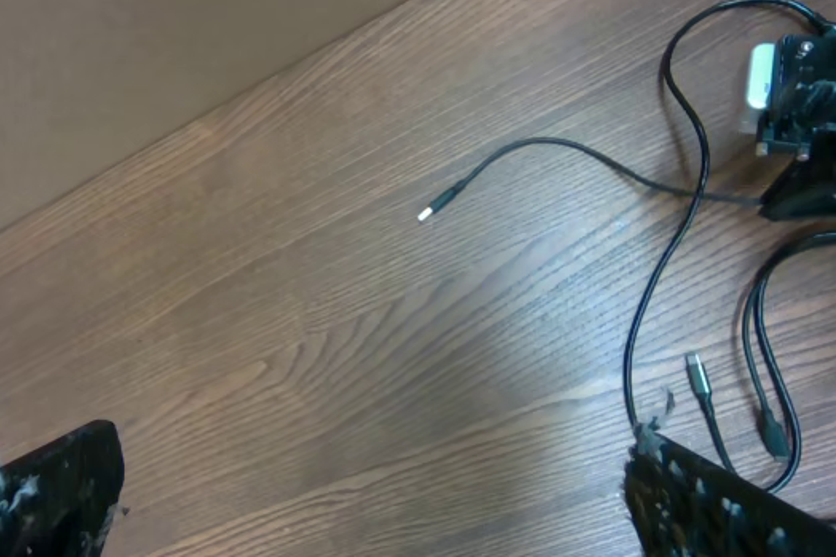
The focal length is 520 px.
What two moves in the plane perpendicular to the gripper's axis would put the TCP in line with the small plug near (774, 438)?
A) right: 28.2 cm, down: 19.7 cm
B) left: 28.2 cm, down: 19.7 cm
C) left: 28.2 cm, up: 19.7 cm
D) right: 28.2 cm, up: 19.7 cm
A
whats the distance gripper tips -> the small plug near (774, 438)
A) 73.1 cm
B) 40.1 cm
B
